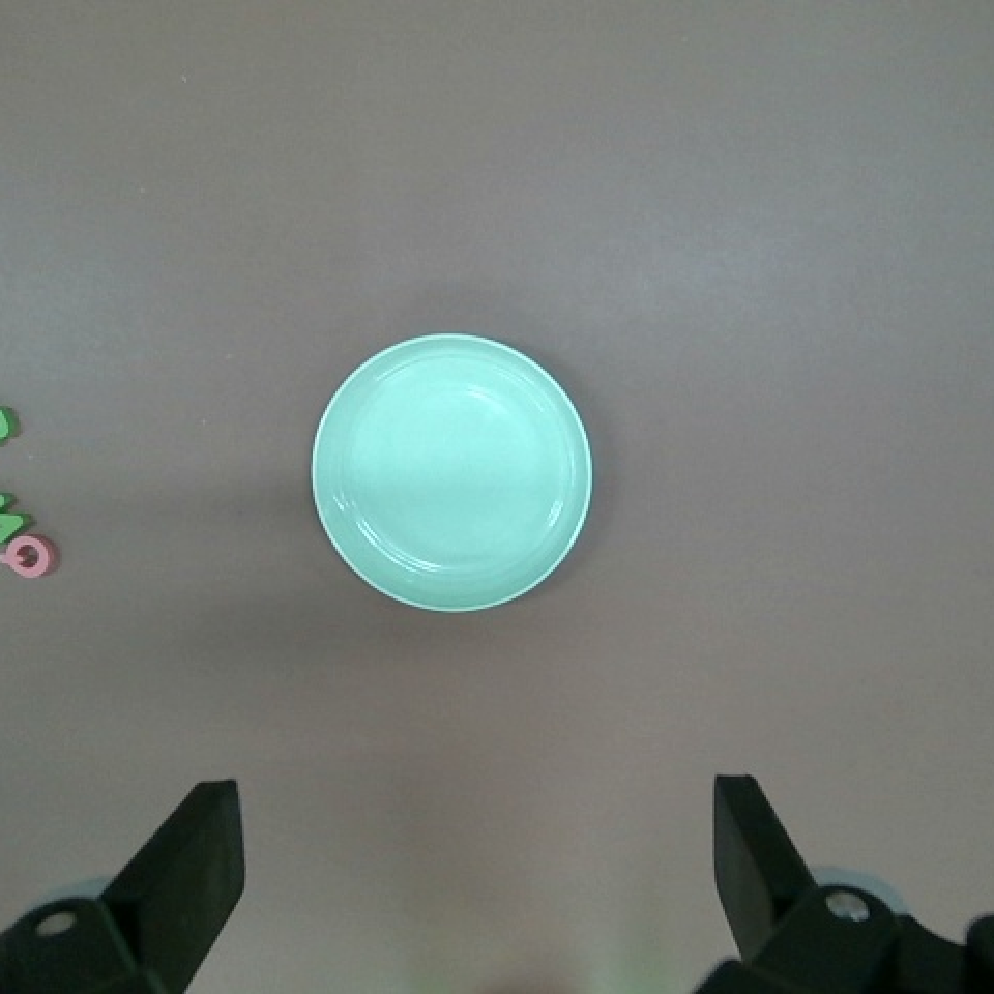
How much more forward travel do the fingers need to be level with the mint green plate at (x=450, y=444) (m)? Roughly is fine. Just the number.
0.43
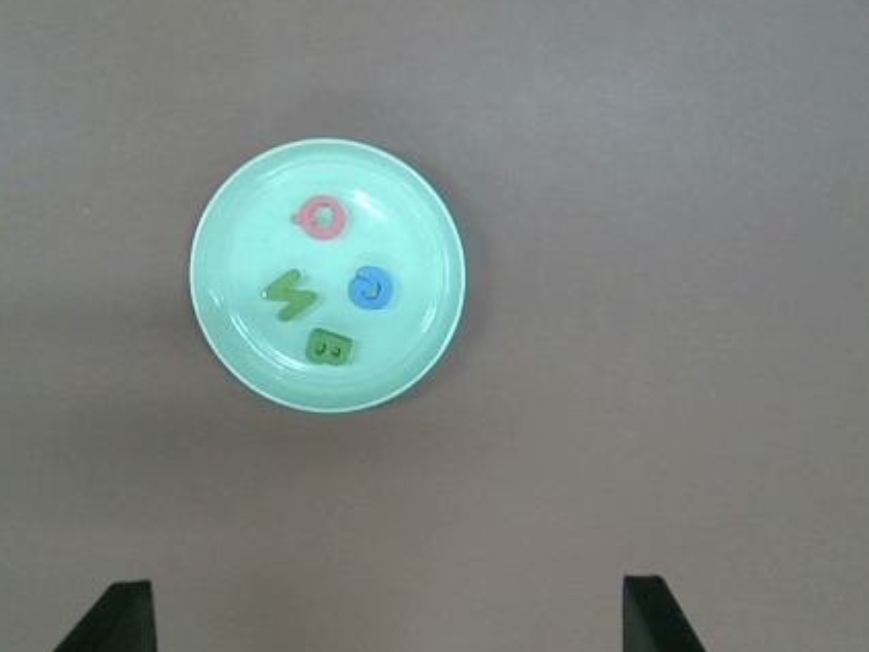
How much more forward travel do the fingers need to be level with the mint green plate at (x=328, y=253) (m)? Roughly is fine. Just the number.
0.44
